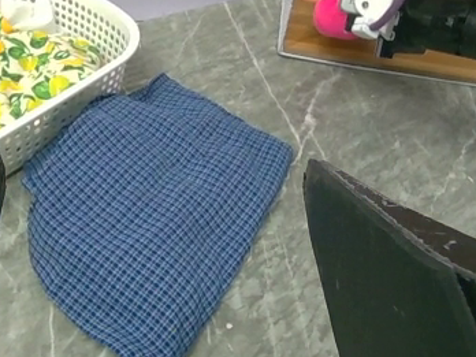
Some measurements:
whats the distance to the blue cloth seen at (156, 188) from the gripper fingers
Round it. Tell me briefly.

The gap is 0.36 m.

